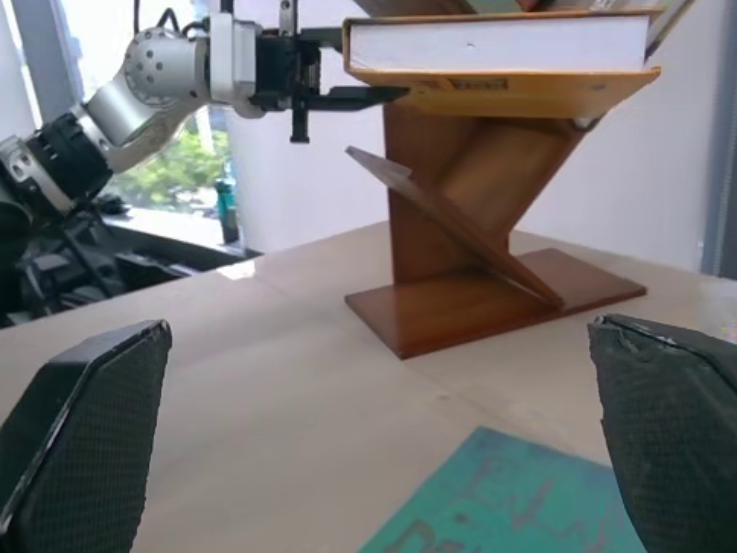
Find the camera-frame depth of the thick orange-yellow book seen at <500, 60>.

Close to 35.6 centimetres.

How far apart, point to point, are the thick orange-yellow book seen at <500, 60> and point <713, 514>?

That's roughly 32.7 centimetres.

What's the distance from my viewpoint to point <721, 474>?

I'd say 7.0 centimetres.

